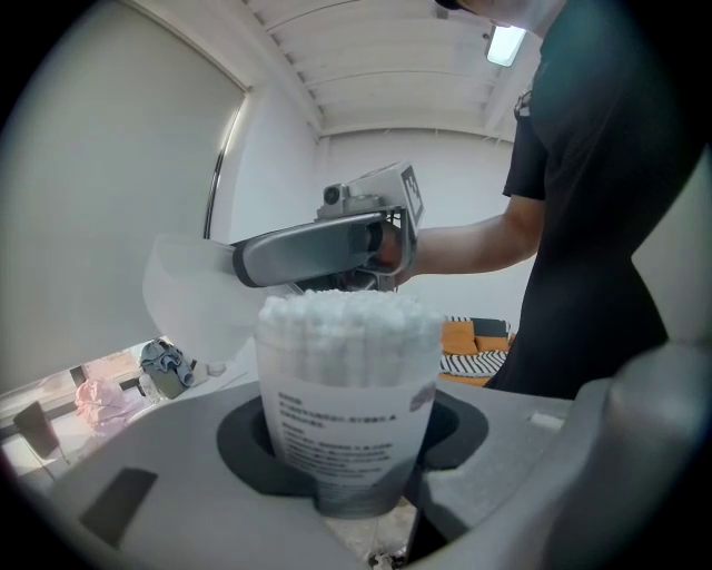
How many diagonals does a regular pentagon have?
Five

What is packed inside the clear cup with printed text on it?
White cotton swabs

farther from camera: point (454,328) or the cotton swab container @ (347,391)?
Point (454,328).

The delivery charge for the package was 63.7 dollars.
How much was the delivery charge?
63.7 dollars

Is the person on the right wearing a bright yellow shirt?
No, the shirt is black.

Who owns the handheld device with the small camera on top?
I can't tell from the photo who owns it.

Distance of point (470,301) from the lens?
5.1 ft.

